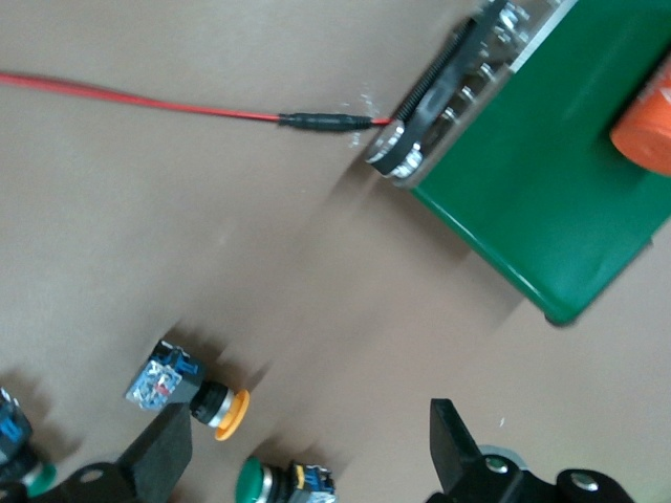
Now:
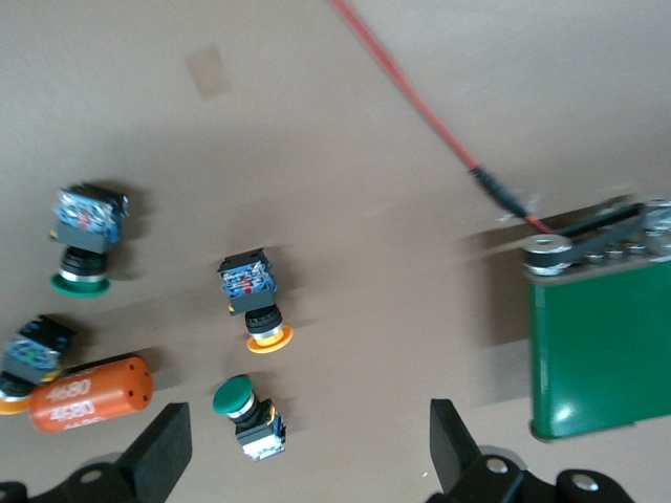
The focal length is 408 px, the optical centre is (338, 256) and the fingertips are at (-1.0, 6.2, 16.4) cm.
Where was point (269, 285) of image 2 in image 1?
[182, 372]
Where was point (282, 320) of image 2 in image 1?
[229, 390]
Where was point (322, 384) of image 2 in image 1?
[328, 413]
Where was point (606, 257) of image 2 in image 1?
[462, 102]
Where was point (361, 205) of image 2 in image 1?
[209, 238]
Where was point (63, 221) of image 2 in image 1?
out of view
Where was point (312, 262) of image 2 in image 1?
[217, 316]
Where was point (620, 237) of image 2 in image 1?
[456, 76]
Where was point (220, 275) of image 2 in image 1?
[130, 396]
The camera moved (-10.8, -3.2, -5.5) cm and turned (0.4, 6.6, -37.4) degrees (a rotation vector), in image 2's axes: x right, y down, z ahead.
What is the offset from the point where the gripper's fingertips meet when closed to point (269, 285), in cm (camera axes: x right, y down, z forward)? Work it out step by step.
In image 1: (182, 372)
Lens distortion: small
Without the rotation = (182, 372) rotated by (-0.4, -6.6, 37.4) degrees = (85, 241)
Disparity in x = 85 - 269 = -184 px
Pixels from centre = 85 - 338 = -253 px
Depth = (focal length * move right - pixels from centre * move ahead) / disparity = (408 * (-10.8) - (-253) * (-5.5)) / (-184) = (-4406.4 - 1391.5) / (-184) = -5797.9 / (-184) = 31.5 cm
Right of the camera = (x - centre x) * depth / focal length = (269 - 338) * 31.5 / 408 = -5.3 cm
Down from the camera = (y - centre y) * depth / focal length = (285 - 256) * 31.5 / 408 = 2.2 cm
From the fingertips = (right, down, depth) - fingertips = (-5.3, 2.2, 31.5) - (-1.0, 6.2, 16.4) = (-4.3, -4.0, 15.1) cm
Between the fingers? no
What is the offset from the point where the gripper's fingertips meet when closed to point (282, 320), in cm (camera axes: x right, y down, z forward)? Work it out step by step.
In image 1: (229, 390)
Lens distortion: small
Without the rotation = (229, 390) rotated by (-0.4, -6.6, 37.4) degrees = (116, 286)
Disparity in x = 116 - 282 = -166 px
Pixels from centre = 116 - 338 = -222 px
Depth = (focal length * move right - pixels from centre * move ahead) / disparity = (408 * (-10.8) - (-222) * (-5.5)) / (-166) = (-4406.4 - 1221) / (-166) = -5627.4 / (-166) = 33.9 cm
Right of the camera = (x - centre x) * depth / focal length = (282 - 338) * 33.9 / 408 = -4.7 cm
Down from the camera = (y - centre y) * depth / focal length = (320 - 256) * 33.9 / 408 = 5.3 cm
From the fingertips = (right, down, depth) - fingertips = (-4.7, 5.3, 33.9) - (-1.0, 6.2, 16.4) = (-3.7, -0.9, 17.5) cm
Between the fingers? no
